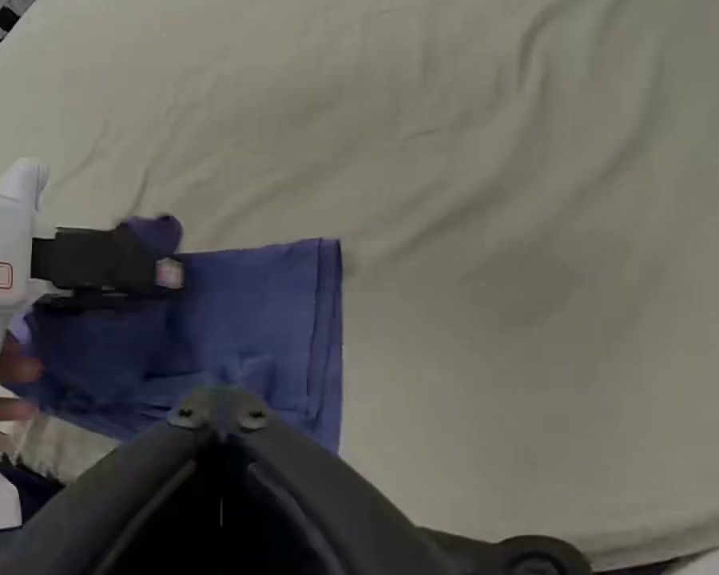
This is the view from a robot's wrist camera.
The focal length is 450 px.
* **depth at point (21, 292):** 19.5 cm
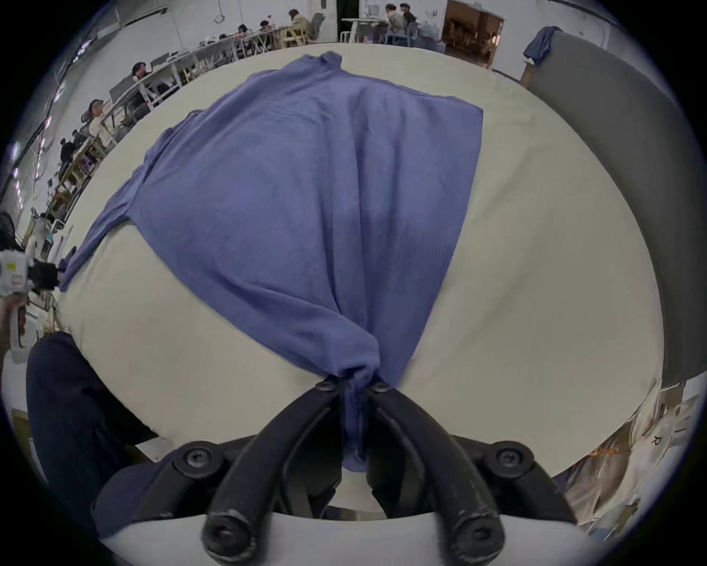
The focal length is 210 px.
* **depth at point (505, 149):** 19.0 cm
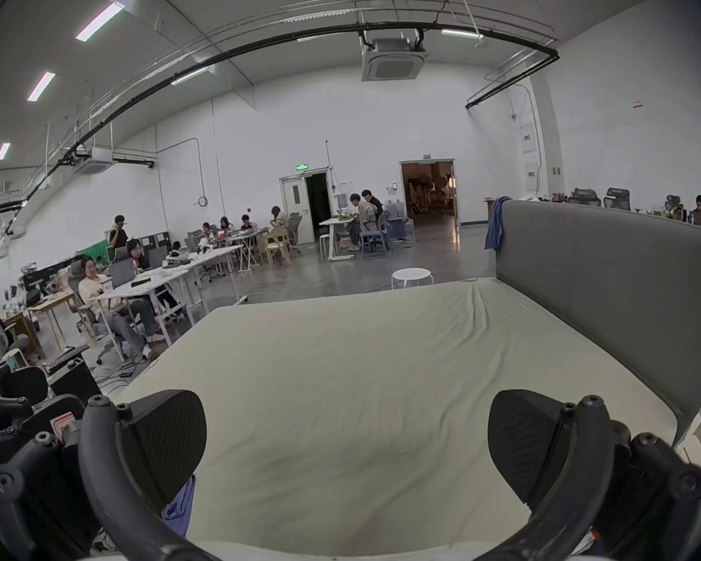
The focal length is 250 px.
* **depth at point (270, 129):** 630.9 cm
